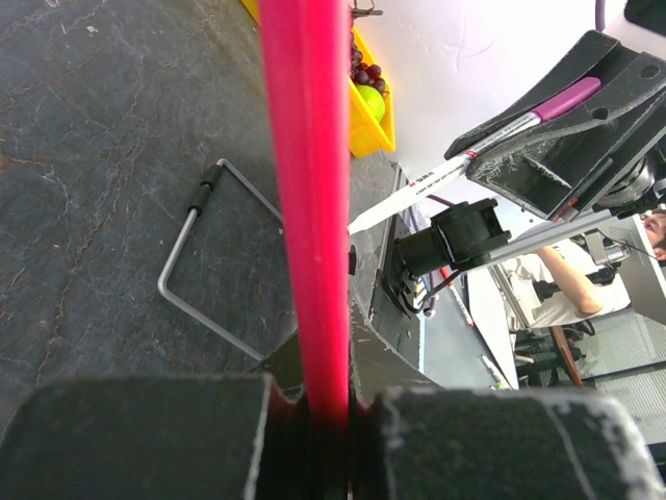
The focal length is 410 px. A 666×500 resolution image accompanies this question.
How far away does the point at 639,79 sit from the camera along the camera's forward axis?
0.219 m

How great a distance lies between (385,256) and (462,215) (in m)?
0.120

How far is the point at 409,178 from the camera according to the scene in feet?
2.920

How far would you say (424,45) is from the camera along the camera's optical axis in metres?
0.733

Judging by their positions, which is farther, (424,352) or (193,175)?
(424,352)

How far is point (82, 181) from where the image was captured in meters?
0.224

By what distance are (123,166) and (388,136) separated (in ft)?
1.486

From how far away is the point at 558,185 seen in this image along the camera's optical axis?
0.245 m

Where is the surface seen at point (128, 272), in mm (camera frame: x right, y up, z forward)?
(-118, -12, 227)

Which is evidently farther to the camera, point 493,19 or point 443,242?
point 493,19

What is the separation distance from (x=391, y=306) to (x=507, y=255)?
0.271m

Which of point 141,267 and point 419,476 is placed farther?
point 141,267

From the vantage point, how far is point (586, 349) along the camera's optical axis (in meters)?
4.183

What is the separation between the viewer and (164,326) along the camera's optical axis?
0.233 metres

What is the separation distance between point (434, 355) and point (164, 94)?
484mm

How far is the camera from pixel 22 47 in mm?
224

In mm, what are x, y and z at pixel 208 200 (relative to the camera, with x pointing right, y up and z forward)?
(-96, 37, 300)

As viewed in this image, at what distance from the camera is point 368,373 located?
0.077 metres

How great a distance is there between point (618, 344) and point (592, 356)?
290mm

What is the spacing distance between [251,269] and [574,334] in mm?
4864

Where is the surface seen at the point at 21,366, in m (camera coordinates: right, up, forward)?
(-0.133, -0.048, 0.168)

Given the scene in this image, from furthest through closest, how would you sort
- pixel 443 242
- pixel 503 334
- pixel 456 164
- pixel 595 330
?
pixel 595 330 → pixel 503 334 → pixel 443 242 → pixel 456 164

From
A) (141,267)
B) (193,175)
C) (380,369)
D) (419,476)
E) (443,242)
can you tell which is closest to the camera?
(419,476)
